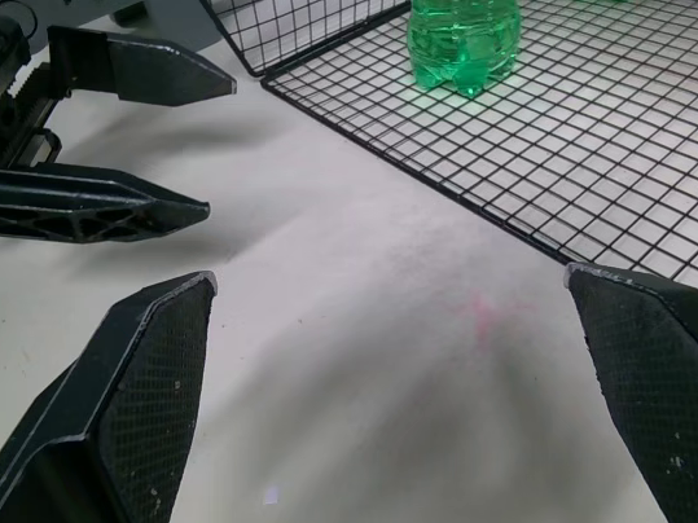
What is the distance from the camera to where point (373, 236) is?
0.22 m

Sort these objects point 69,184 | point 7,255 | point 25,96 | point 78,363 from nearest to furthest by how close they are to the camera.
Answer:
point 78,363
point 69,184
point 25,96
point 7,255

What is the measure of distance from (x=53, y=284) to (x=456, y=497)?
185 millimetres

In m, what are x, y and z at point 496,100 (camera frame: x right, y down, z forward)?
(0.081, -0.089, 0.284)

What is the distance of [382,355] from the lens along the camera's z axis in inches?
7.06

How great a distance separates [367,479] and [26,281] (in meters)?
0.17

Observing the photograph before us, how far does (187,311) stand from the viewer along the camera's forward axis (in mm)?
88

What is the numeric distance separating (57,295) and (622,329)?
0.698 ft

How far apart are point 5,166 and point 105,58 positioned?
0.219 feet

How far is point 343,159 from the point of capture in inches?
10.26

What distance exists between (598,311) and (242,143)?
22.2 cm

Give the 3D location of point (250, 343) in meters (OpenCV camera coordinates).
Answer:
(-0.036, 0.030, 0.187)

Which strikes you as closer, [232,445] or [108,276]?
[232,445]

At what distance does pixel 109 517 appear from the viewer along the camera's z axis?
0.06m

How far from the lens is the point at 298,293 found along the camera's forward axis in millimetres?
202

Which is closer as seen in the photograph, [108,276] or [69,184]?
[69,184]

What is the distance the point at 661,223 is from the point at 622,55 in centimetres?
14.0

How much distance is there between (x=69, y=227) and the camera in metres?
0.16

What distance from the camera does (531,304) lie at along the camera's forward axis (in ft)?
0.61

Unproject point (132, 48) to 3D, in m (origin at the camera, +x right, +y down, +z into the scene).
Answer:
(-0.089, -0.088, 0.208)

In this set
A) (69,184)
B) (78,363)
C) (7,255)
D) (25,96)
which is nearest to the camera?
(78,363)

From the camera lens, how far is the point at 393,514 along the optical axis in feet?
0.47

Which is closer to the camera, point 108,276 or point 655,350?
point 655,350
